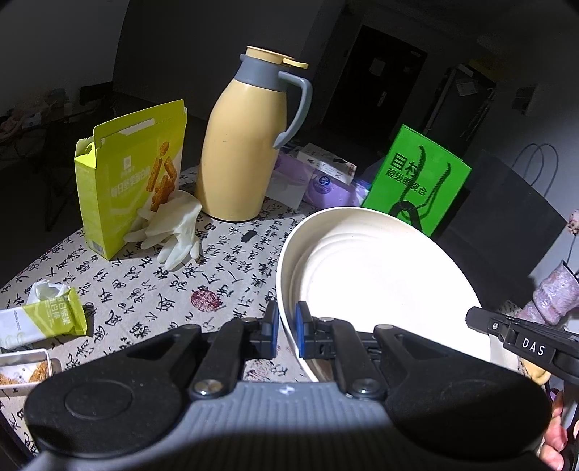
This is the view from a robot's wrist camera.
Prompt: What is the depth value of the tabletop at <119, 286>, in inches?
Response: It's about 12.7 inches away.

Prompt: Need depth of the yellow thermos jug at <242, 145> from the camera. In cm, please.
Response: The camera is 41.9 centimeters from the yellow thermos jug at <242, 145>.

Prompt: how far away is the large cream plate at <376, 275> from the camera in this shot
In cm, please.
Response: Its depth is about 22.1 centimeters.

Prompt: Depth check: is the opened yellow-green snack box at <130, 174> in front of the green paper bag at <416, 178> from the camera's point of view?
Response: yep

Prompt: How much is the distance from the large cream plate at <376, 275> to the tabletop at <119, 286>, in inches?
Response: approx 12.9 inches

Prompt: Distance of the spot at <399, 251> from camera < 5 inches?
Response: nope

